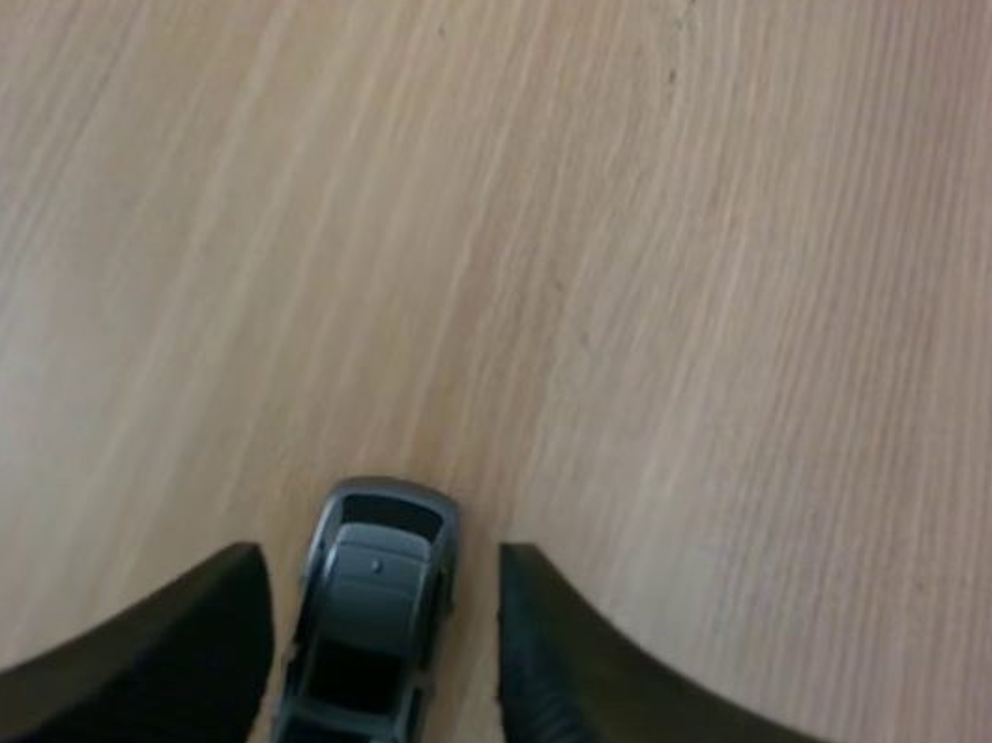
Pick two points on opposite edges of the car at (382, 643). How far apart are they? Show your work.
Actual span ≈ 2.4 cm
Endpoints: (296, 625), (435, 655)
Span in pixels = √((435 - 296)² + (655 - 625)²) = 142 px
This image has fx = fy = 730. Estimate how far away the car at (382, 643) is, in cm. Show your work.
Distance from the camera = focal length × actual span / span in pixels = 730 × 2.4 / 142 = 12.3 cm
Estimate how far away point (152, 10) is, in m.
0.15
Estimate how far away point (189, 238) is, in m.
0.15
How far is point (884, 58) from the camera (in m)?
0.17
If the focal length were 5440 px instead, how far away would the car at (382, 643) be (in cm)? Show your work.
Distance from the camera = focal length × actual span / span in pixels = 5440 × 2.4 / 142 = 91.9 cm
